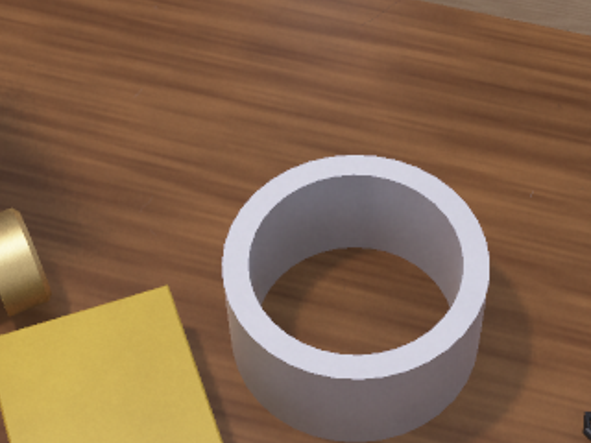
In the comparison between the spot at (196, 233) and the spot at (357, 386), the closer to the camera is the spot at (357, 386).
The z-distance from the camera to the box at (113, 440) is 47.1 cm.
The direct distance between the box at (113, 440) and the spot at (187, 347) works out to 4.2 cm.
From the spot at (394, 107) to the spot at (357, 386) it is 16.3 cm.
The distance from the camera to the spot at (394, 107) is 58.9 cm.
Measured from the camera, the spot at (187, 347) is 49.0 cm away.
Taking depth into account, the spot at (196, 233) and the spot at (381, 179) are 8.7 cm apart.
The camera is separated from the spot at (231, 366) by 52.0 cm.
